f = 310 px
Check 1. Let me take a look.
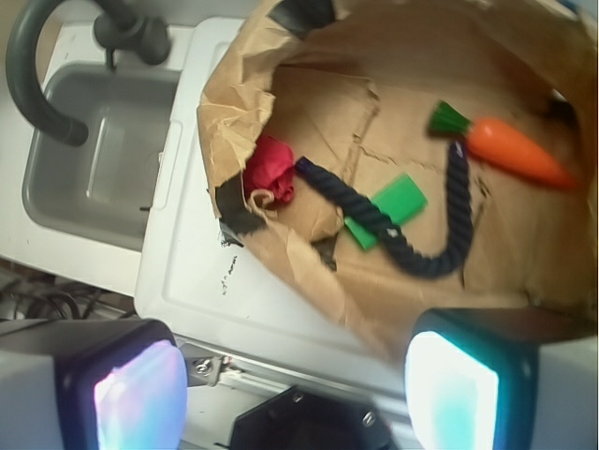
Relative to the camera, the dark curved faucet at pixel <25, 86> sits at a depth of 193 millimetres.
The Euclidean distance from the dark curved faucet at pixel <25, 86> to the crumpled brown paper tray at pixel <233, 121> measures 158 millimetres.
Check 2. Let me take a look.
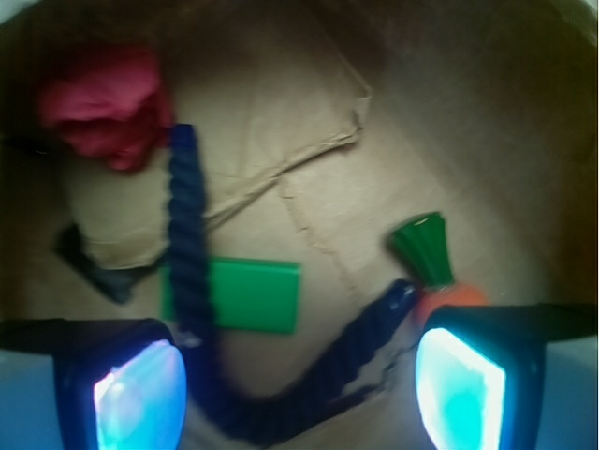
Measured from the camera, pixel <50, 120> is 105 millimetres away.
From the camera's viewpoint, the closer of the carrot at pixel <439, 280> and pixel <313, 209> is the carrot at pixel <439, 280>.
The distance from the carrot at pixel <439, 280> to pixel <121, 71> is 151 millimetres.
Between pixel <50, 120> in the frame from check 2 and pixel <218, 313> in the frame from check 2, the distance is 101 millimetres.
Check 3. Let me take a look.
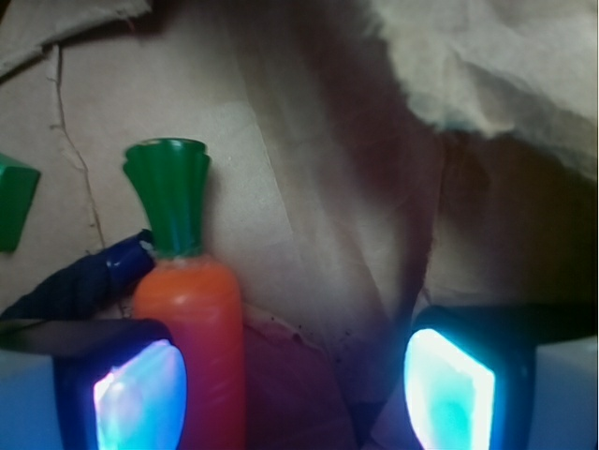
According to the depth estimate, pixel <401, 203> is 101 millimetres from the camera.
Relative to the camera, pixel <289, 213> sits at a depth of 107 millimetres.
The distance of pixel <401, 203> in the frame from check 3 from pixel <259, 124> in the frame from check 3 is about 55 millimetres.
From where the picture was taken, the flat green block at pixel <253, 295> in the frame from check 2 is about 137 millimetres away.
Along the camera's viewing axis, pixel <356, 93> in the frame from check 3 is 102 millimetres out.
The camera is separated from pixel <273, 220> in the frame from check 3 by 107 millimetres.
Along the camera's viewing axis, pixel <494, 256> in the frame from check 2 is 146 millimetres out.
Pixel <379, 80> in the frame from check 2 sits 148 millimetres from the camera.
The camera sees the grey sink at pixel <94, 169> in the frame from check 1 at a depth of 398 millimetres.
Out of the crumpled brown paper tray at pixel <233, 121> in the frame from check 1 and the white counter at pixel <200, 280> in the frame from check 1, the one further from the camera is the white counter.
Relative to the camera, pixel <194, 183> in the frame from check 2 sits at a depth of 134 millimetres.
